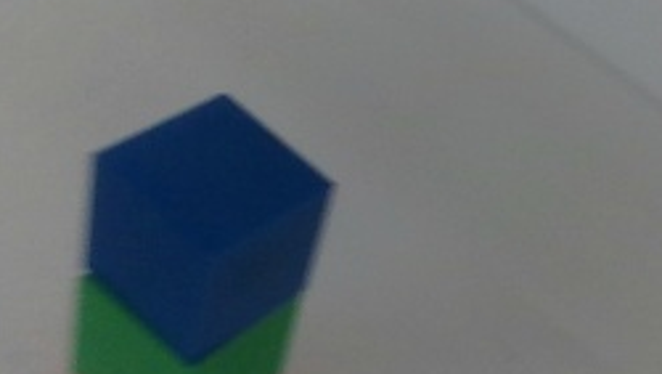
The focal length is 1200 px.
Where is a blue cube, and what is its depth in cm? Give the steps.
Location: (210, 194)
Endpoints: (121, 140), (287, 300)
Size in the image = sqrt((287 - 121)^2 + (300 - 140)^2) = 231 px
Physical size: about 7.3 cm
Distance = focal length * physical size / size in the image = 1200 * 7.3 / 231 = 37.9 cm
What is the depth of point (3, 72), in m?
0.556
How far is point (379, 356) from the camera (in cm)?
51.3
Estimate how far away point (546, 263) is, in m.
0.573
